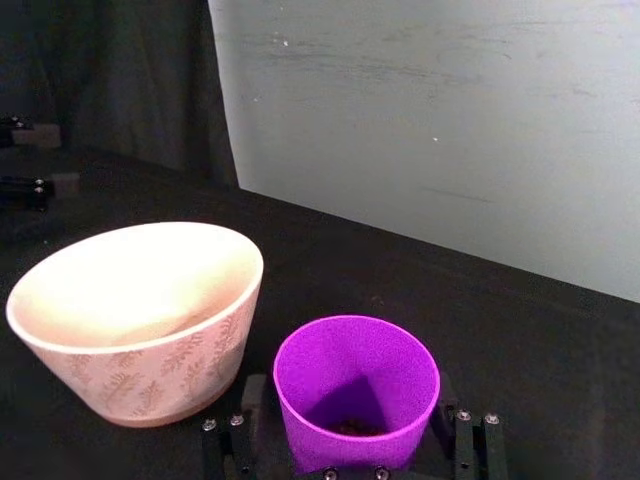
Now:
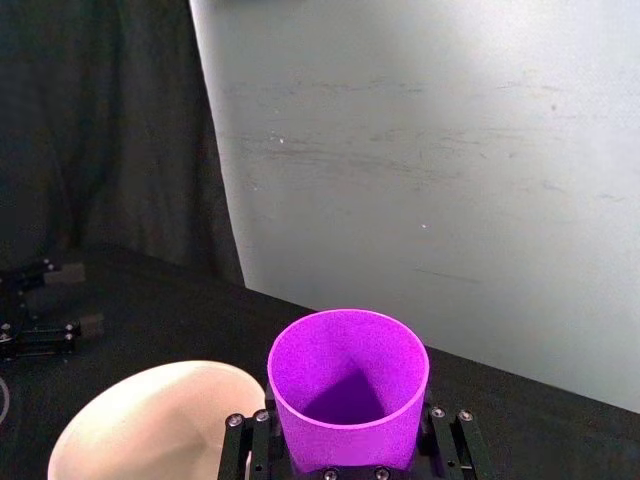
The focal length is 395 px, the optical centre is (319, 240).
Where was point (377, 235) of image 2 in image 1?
[384, 150]
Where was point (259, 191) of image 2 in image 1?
[259, 102]
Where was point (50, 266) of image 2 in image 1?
[19, 124]
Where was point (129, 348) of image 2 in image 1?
hidden
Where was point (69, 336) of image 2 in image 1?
[39, 189]
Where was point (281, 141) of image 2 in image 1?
[285, 44]
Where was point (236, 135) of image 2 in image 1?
[236, 38]
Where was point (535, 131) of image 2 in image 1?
[571, 24]
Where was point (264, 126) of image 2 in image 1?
[267, 26]
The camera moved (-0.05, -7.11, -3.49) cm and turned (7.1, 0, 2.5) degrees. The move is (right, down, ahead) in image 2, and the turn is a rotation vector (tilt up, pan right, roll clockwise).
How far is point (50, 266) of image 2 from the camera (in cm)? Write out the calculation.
Same point in image 1: (19, 124)
Lens distortion: small
With the camera's turn undone = (19, 124) rotated by (-7.1, 0, -2.5) degrees = (23, 188)
Parallax in y = 188 - 266 = -78 px
Pixels from centre = 188 - 240 = -52 px
Depth = (focal length * move down - pixels from centre * move ahead) / parallax = (395 * (-7.11) - (-52) * (-3.49)) / (-78) = (-2808.45 - 181.48) / (-78) = -2989.93 / (-78) = 38.3 cm
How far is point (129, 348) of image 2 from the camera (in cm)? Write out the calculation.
Same point in image 1: hidden, so can't triangulate
Depth ≈ 47.6 cm
